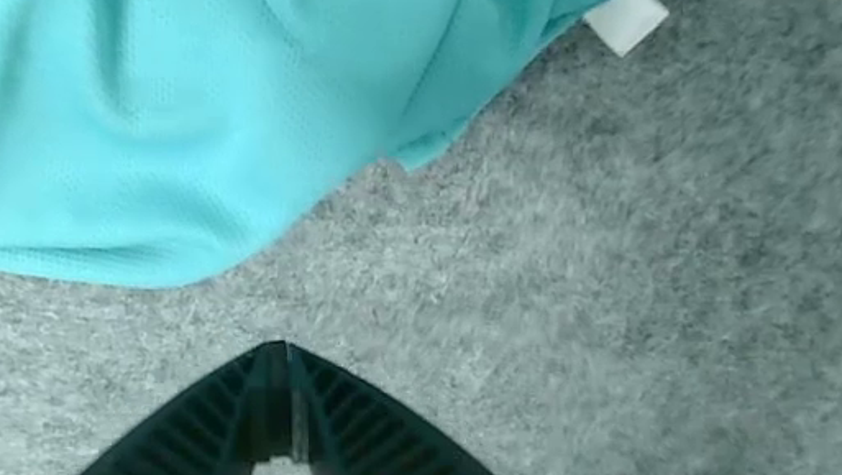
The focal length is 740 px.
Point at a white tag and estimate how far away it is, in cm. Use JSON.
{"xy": [624, 17], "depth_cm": 15.9}
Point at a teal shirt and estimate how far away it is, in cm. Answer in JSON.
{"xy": [186, 36], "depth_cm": 15.1}
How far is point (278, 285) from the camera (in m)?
0.198
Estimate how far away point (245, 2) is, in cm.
14.5
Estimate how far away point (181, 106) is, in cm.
16.0
